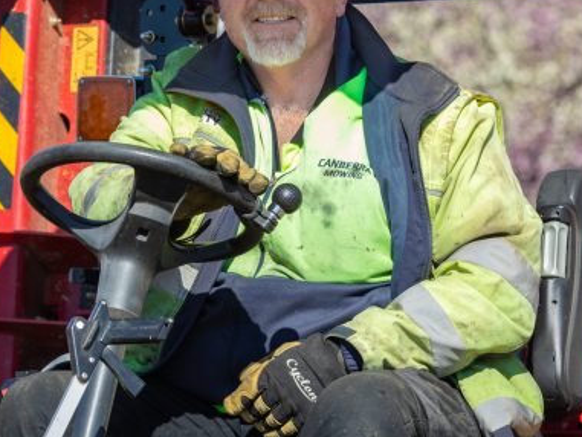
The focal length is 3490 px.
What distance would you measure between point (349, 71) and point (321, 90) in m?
0.07

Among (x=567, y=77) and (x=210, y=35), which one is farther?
(x=567, y=77)

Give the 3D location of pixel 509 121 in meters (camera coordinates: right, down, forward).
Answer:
(2.07, -0.92, 33.10)

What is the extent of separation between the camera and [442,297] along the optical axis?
6260mm

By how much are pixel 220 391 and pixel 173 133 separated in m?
0.78

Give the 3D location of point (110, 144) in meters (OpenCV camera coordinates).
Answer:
(-0.31, -0.13, 5.92)

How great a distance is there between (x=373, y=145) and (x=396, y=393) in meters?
0.93

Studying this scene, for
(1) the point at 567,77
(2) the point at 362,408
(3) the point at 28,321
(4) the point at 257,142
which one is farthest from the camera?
(1) the point at 567,77

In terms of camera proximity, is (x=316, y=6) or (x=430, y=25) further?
(x=430, y=25)

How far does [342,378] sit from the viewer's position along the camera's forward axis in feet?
19.5

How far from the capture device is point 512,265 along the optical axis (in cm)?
642

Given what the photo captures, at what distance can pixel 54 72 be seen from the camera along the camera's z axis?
949 centimetres

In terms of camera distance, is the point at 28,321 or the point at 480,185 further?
the point at 28,321

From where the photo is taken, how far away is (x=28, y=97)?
934 centimetres

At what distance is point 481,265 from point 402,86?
51 centimetres

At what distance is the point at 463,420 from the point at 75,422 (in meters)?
0.70

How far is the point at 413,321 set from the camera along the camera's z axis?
20.4ft

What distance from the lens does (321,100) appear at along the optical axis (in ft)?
23.0

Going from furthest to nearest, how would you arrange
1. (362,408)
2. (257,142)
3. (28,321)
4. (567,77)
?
(567,77)
(28,321)
(257,142)
(362,408)

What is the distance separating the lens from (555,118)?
106 feet

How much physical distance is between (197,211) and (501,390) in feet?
2.17

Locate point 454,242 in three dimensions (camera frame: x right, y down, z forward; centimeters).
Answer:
(31, 4, 661)

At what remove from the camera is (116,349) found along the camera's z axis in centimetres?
684
